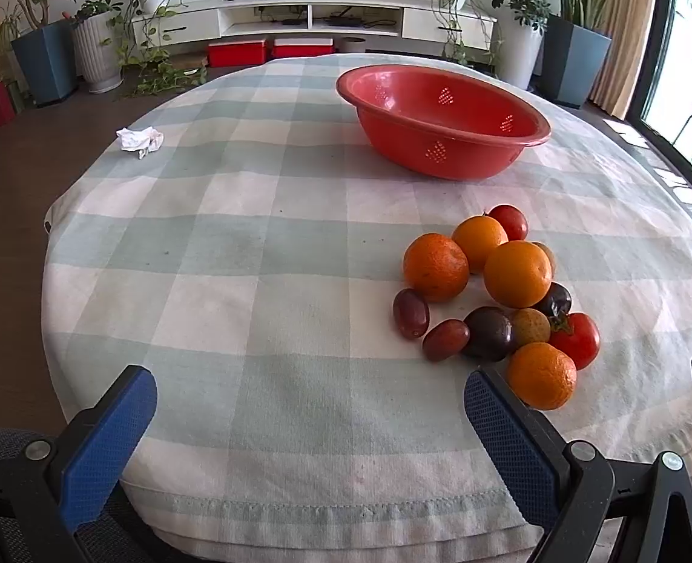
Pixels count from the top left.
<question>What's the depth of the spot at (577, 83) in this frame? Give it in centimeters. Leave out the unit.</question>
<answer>174.5</answer>
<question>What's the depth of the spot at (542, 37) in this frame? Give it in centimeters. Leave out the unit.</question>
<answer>161.1</answer>
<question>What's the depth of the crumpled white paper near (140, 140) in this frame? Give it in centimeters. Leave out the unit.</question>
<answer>29.3</answer>
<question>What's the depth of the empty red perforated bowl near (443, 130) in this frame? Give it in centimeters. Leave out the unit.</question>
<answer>23.1</answer>
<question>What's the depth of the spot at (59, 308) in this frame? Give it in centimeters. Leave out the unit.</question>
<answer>18.6</answer>
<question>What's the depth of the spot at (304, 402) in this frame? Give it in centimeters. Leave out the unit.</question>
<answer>16.9</answer>
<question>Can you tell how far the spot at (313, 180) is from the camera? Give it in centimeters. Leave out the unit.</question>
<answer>28.9</answer>
